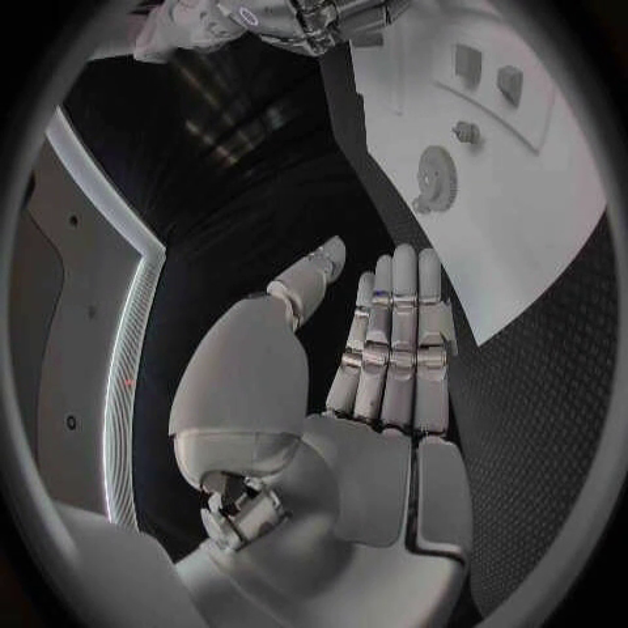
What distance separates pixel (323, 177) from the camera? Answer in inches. ~56.0 in
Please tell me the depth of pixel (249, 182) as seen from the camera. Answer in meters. ~1.476 m
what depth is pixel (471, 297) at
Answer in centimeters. ~15.7 cm
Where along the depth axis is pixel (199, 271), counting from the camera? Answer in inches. ~53.0 in
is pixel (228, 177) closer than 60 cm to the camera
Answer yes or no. no
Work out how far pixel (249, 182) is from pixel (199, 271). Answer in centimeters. ~82.5 cm
